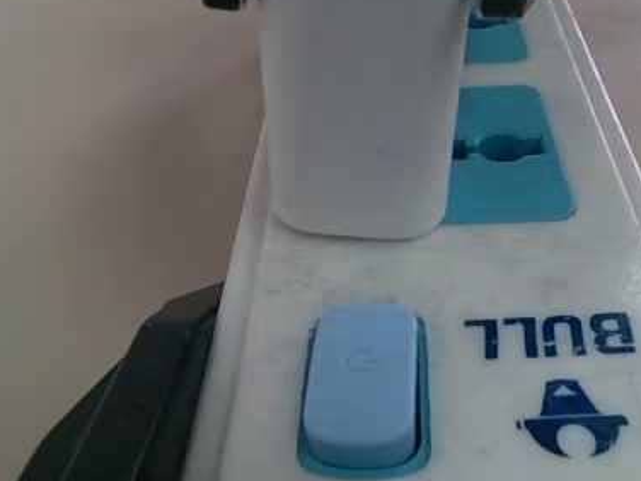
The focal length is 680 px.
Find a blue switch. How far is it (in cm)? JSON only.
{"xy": [365, 388], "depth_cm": 6.8}
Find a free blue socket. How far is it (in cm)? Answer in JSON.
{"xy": [508, 154], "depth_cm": 10.3}
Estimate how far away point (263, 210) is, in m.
0.094
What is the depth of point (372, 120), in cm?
7.6
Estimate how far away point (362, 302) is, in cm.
8.0
